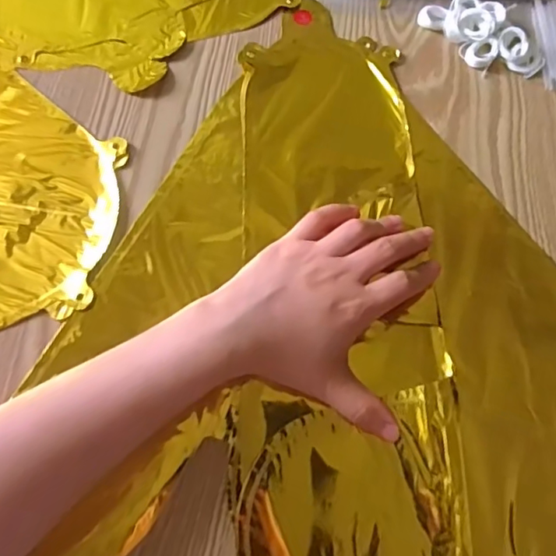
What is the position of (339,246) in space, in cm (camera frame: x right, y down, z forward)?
(4.0, -2.3, 35.1)

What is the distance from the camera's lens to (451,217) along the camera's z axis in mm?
382

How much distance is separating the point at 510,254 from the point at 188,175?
0.231 metres

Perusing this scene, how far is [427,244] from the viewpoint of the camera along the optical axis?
369mm

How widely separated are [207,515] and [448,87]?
333 mm

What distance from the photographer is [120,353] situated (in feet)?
1.040

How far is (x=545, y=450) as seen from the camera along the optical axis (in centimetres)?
35.2

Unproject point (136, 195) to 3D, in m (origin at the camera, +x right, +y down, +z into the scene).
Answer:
(-0.098, -0.061, 0.387)

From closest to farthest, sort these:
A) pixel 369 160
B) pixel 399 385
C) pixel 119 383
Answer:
pixel 119 383 < pixel 399 385 < pixel 369 160

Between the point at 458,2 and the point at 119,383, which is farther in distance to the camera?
the point at 458,2

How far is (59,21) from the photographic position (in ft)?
1.382

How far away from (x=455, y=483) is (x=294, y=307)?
13.3 centimetres

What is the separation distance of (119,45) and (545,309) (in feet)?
1.215

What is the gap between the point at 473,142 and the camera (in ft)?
1.305

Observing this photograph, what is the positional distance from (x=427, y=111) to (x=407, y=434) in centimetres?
22.6

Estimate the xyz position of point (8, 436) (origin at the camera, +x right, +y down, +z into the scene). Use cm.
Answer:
(-13.0, 7.2, 29.8)

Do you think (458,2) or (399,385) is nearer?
(399,385)

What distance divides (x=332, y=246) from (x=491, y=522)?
0.573 feet

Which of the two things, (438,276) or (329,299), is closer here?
(329,299)

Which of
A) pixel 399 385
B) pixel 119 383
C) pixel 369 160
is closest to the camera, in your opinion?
pixel 119 383

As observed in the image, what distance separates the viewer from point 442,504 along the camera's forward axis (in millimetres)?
340

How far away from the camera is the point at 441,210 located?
1.260 feet

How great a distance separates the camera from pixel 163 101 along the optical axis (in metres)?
0.409
